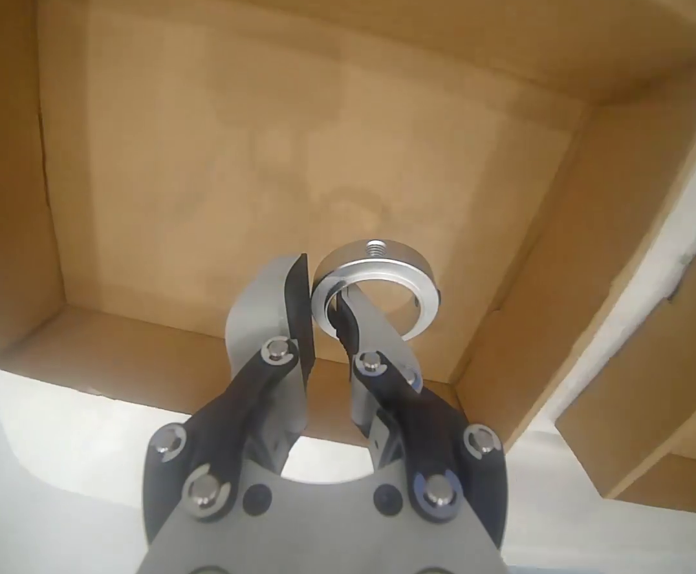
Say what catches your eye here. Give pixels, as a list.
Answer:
- metal ring [376,286]

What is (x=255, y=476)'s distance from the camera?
6.1 cm

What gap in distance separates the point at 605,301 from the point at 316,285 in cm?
13.0

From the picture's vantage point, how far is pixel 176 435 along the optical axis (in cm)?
6.9

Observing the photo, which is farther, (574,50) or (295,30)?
(295,30)

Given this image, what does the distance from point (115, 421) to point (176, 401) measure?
0.17 meters

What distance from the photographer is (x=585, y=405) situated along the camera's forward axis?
0.25 m

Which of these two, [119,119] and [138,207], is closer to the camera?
[119,119]

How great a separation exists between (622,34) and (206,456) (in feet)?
0.65

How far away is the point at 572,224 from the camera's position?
0.17 meters

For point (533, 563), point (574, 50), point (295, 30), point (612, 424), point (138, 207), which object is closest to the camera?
point (574, 50)

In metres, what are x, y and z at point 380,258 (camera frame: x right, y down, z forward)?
(0.012, -0.011, 0.118)

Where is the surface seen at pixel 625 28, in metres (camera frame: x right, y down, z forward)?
(0.106, -0.098, 0.109)

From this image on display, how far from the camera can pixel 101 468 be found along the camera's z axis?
30.4 centimetres

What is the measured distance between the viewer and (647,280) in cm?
21.7

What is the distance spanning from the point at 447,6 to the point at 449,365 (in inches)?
8.30

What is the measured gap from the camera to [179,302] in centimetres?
21.6

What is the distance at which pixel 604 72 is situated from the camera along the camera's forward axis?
0.14 meters
